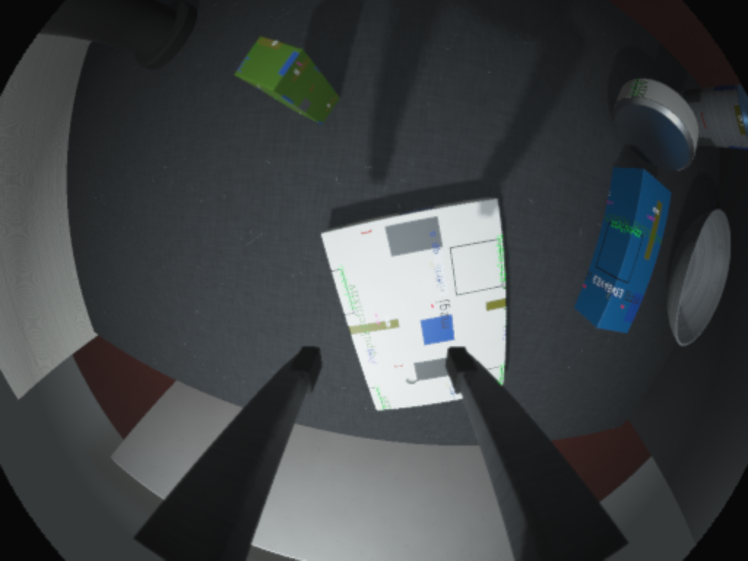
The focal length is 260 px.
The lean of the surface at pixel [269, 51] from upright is 90 deg.
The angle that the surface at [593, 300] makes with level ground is 90 deg.
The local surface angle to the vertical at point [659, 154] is 0 deg.
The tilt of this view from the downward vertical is 21 deg.
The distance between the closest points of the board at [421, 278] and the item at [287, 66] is 8 centimetres.
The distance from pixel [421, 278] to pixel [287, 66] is 16 centimetres.
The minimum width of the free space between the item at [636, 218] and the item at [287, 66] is 25 centimetres.
